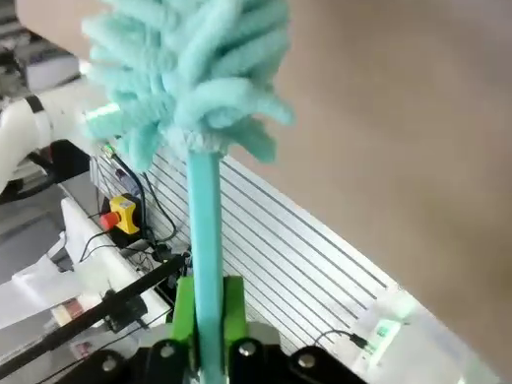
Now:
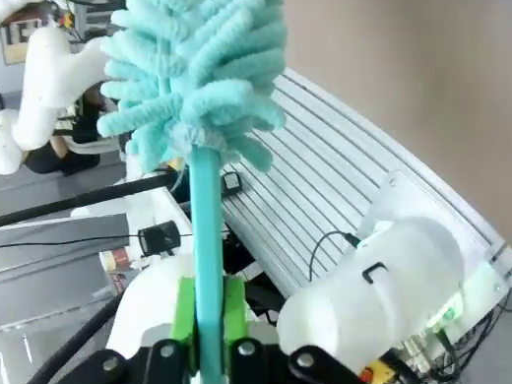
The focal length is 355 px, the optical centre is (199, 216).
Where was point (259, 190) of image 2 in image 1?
[232, 266]
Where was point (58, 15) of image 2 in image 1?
out of view
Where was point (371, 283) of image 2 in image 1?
out of view
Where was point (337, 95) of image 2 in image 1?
[375, 261]
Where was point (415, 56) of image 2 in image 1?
[487, 253]
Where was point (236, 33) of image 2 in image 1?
moved
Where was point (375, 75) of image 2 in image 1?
[432, 257]
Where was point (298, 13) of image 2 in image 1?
[329, 150]
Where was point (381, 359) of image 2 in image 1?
out of view
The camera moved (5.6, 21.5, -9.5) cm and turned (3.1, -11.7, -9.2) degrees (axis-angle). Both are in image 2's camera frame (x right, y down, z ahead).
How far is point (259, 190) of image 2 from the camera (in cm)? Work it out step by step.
In image 1: (232, 266)
Lens distortion: small
Corrected for the turn = (232, 266) rotated by (-3.1, 11.7, 9.2) degrees = (297, 299)
Shift in y = 299 - 190 = 109 px
Pixels from centre = 299 - 216 = 83 px
Depth = (focal length × move down - pixels from centre × move ahead) / shift = (355 × 21.5 - 83 × (-9.5)) / 109 = (7632.5 - (-788.5)) / 109 = 8421 / 109 = 77.3 cm
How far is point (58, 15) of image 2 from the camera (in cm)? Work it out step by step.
In image 1: out of view, so can't triangulate
Depth by eye ≈ 211.7 cm
